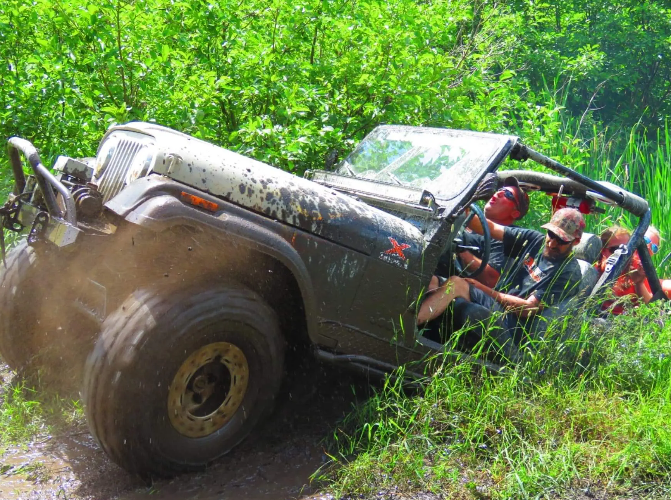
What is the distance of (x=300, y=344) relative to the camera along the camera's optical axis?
13.0 ft

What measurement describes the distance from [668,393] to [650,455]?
2.19 ft

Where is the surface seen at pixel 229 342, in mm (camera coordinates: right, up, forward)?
(-492, -429, 3469)

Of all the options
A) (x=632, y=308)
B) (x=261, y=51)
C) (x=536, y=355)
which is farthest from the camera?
(x=261, y=51)

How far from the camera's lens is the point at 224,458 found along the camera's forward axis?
3.69 metres

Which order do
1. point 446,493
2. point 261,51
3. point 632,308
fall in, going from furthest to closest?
1. point 261,51
2. point 632,308
3. point 446,493

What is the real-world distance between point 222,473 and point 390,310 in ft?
3.89

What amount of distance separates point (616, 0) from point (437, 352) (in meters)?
11.3

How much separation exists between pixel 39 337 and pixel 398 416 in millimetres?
2098

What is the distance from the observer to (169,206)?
321cm

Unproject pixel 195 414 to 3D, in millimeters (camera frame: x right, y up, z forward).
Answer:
(-663, -777, 3534)

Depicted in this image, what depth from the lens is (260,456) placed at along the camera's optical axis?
3.84m

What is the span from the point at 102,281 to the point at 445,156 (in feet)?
7.07

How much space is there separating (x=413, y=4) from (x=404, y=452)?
13.7 feet

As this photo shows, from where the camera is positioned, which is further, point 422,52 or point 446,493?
point 422,52

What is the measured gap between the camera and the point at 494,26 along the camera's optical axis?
27.1 ft

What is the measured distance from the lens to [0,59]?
5.98 m

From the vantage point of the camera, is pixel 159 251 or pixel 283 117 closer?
pixel 159 251

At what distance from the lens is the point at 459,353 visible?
4145 mm

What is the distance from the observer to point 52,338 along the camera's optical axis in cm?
430

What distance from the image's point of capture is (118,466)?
338 centimetres

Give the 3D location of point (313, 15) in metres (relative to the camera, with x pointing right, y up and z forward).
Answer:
(-0.18, 1.95, 6.25)

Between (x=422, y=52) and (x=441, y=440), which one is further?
(x=422, y=52)
